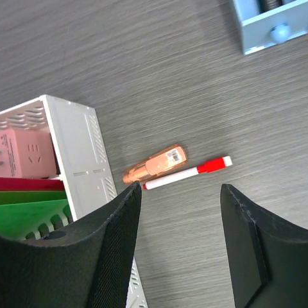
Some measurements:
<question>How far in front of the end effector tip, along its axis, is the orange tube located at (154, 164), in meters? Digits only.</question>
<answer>0.104</answer>
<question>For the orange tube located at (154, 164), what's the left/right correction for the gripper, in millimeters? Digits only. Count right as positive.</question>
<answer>-36</answer>
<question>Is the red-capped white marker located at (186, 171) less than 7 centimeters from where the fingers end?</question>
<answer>no</answer>
